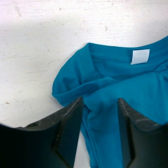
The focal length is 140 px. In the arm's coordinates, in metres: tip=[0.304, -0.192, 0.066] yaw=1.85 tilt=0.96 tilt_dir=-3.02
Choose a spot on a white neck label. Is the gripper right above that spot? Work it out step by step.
White neck label: pixel (139, 57)
Where the gripper would land: (98, 100)
Error right in the picture ≈ 0.064 m
Error up in the picture ≈ 0.060 m
Picture right, in the arm's axes = (cos(yaw), sin(yaw)) = (cos(1.85), sin(1.85)) = (-0.276, 0.961)
Picture up, in the arm's axes = (-sin(yaw), cos(yaw)) = (-0.961, -0.276)
Move = error right · picture right + error up · picture up = 0.064 · (-0.276, 0.961) + 0.060 · (-0.961, -0.276) = (-0.075, 0.045) m
New position = tip + move = (0.304, -0.192) + (-0.075, 0.045) = (0.229, -0.147) m
Length of the move = √((-0.075)² + 0.045²) = 0.087 m
Lined up (within 0.02 m)? 0.087 ≥ 0.02, so no
